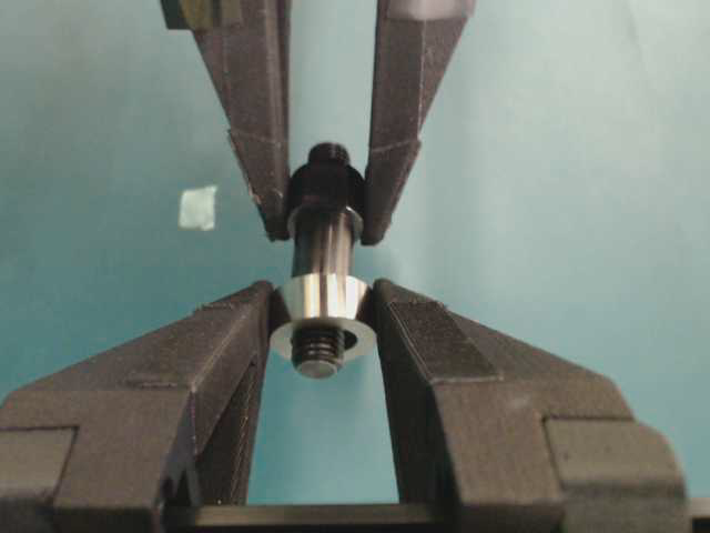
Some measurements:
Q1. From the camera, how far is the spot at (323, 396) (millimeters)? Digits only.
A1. 228

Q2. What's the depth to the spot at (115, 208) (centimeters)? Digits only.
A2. 23.5

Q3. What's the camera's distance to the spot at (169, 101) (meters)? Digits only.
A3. 0.252

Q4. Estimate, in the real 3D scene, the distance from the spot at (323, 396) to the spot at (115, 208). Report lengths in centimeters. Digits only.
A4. 9.3

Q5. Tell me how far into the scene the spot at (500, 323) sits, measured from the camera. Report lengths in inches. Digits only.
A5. 9.6

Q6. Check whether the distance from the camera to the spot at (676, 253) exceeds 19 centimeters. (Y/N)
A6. Y

